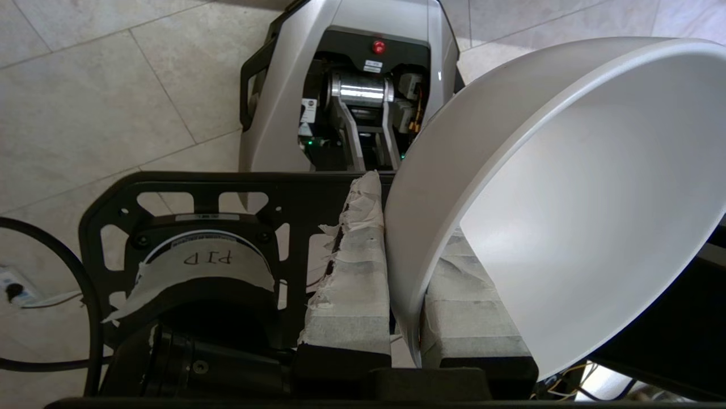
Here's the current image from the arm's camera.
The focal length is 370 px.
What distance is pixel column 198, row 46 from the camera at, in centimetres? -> Approximately 96.7 centimetres.
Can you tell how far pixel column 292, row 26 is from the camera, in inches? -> I'd say 30.7 inches.
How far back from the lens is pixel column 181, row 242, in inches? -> 9.5 inches from the camera.
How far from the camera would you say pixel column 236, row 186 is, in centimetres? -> It's about 28.3 centimetres away.
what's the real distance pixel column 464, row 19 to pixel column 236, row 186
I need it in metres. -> 1.079 metres
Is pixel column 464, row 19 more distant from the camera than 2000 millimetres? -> nope
